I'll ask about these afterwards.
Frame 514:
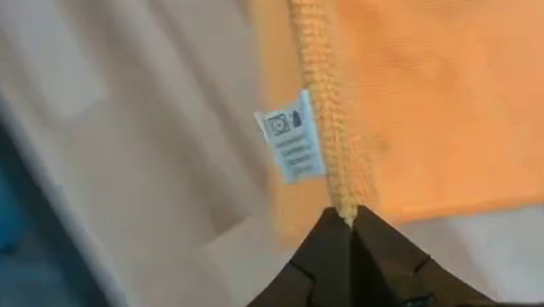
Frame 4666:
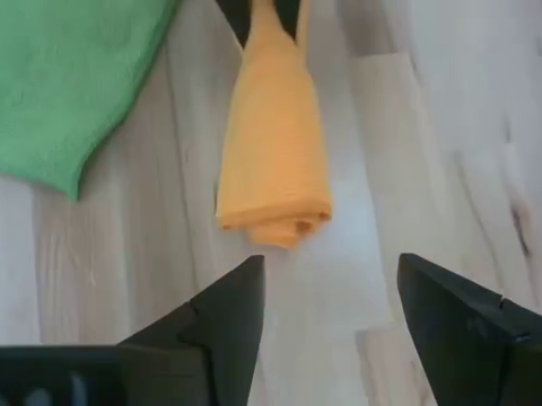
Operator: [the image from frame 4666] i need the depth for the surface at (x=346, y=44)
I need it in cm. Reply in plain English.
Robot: The camera sees the surface at (x=346, y=44) at a depth of 20.8 cm.
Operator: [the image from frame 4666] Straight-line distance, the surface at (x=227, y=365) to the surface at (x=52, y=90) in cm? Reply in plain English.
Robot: The surface at (x=227, y=365) and the surface at (x=52, y=90) sit about 19.4 cm from each other.
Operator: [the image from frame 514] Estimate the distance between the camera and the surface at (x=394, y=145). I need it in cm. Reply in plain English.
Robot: The camera is separated from the surface at (x=394, y=145) by 22.8 cm.
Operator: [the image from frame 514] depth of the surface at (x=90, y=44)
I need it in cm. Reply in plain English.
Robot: The camera's distance to the surface at (x=90, y=44) comes out to 24.4 cm.
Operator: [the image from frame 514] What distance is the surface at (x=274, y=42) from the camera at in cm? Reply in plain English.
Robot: Judging by eye, the surface at (x=274, y=42) is 24.2 cm from the camera.
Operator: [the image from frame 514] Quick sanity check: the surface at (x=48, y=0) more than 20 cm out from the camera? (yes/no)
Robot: Yes.
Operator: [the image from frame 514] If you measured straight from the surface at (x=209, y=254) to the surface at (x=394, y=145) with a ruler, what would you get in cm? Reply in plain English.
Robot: The distance from the surface at (x=209, y=254) to the surface at (x=394, y=145) is 11.7 cm.
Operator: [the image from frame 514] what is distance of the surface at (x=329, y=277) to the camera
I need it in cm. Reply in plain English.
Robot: Looking through the camera, the surface at (x=329, y=277) is about 6.9 cm away.
